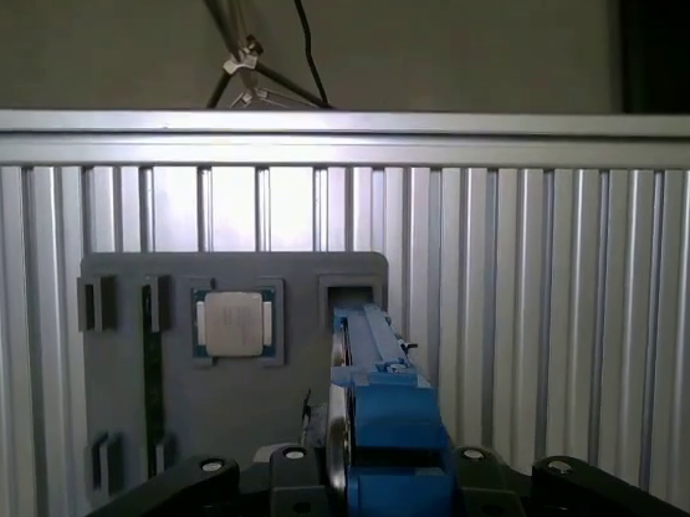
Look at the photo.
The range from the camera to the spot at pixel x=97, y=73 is 108.7 cm.
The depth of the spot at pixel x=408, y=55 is 112.6 cm.
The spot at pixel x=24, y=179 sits 32.4 cm from the camera.
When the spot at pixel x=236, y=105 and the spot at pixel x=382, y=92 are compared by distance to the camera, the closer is the spot at pixel x=236, y=105.
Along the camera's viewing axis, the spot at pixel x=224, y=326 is 31.4 cm out.
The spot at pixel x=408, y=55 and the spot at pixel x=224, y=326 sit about 98.4 cm from each other.
